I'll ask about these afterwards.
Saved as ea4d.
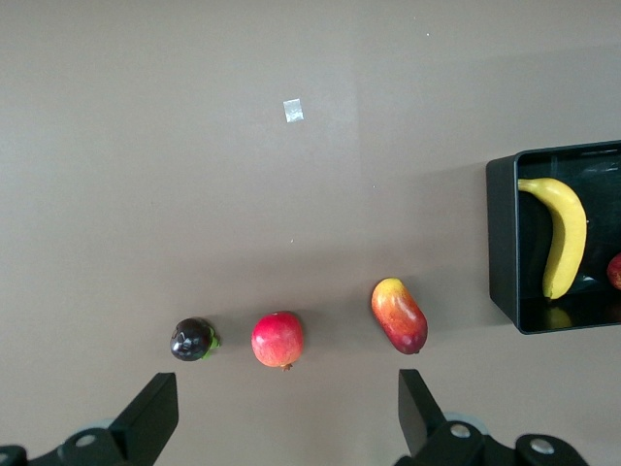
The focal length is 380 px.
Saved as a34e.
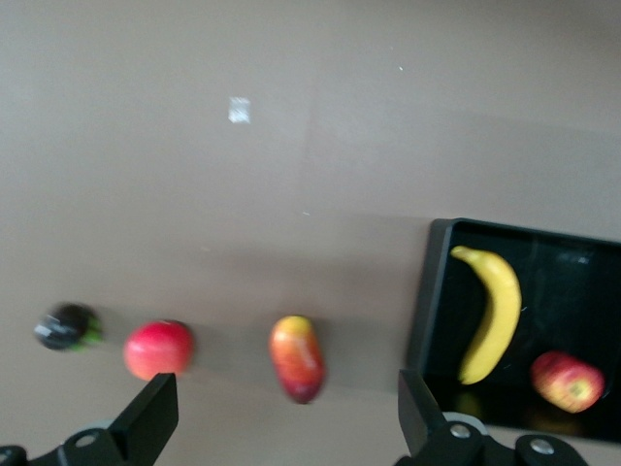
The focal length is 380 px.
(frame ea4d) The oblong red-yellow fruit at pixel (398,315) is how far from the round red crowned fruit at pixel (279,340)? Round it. 18 cm
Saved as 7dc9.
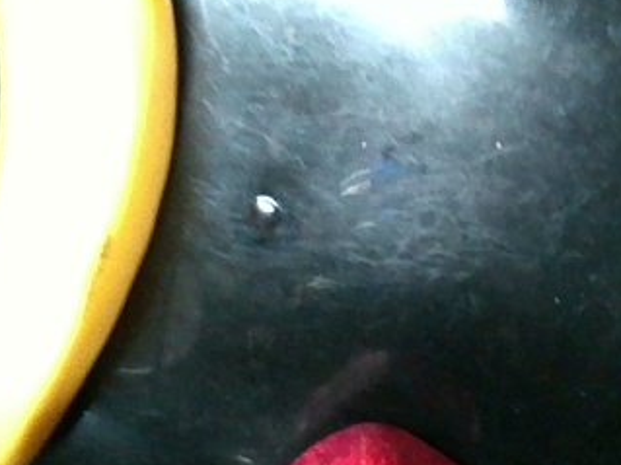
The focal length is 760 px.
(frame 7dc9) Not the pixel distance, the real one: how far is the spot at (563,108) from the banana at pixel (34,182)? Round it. 14 cm
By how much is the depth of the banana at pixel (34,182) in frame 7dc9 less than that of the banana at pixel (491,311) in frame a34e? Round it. 31 cm
